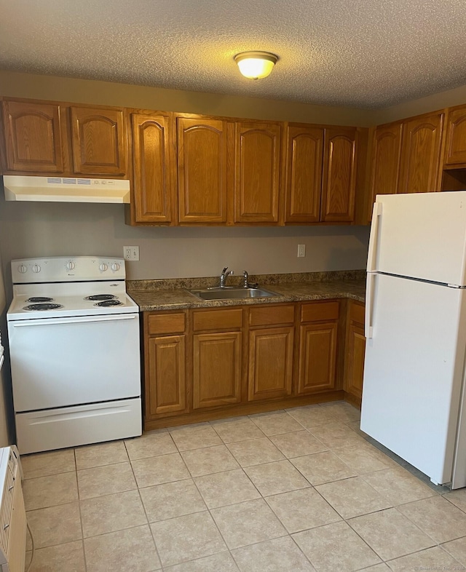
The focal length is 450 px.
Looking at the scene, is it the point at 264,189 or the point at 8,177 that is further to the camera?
the point at 264,189

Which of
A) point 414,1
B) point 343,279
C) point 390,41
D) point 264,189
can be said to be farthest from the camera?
point 343,279

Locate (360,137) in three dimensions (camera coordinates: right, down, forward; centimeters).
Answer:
(103, -119, 361)

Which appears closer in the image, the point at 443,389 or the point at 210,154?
the point at 443,389

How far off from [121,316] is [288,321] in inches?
48.1

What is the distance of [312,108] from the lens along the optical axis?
3717 mm

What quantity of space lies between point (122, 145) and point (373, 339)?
206 cm

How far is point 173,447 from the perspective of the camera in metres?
2.90

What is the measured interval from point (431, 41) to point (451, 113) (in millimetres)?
752

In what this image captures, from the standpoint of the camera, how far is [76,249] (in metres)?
3.26

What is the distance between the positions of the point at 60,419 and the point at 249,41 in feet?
8.05

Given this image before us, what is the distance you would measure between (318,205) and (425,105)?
1.09 meters

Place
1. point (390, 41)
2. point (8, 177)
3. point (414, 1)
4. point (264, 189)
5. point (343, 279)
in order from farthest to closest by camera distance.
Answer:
1. point (343, 279)
2. point (264, 189)
3. point (8, 177)
4. point (390, 41)
5. point (414, 1)

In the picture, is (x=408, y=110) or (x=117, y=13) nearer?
(x=117, y=13)

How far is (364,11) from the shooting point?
76.4 inches

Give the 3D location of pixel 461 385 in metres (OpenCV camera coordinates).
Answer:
(1.20, 0.52, 2.35)

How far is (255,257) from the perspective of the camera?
376 cm

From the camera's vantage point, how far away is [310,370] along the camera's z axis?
3473 millimetres

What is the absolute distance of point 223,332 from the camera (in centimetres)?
317

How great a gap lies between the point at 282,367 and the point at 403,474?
1.10 metres

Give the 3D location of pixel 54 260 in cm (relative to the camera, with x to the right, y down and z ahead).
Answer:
(-126, -18, 316)

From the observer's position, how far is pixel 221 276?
3.58 metres

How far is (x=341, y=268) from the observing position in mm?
4059
